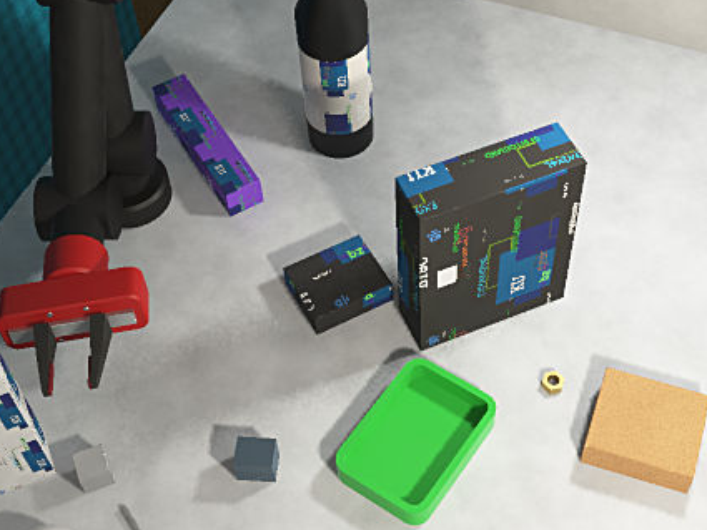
> For this photo, is the point at [177, 266] or the box at [646, 429] closer to the camera? Answer in JSON.
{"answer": "box at [646, 429]"}
> For this photo, is the point at [100, 529] or the point at [123, 243] closer to the camera? Answer in JSON.
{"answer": "point at [100, 529]"}
> For this photo, is the point at [39, 53] or the point at [551, 382] closer to the camera? Answer in JSON.
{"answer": "point at [551, 382]"}
> How far back from the lens is the point at [538, 276]? (in m) Answer in JSON.
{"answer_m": 1.107}
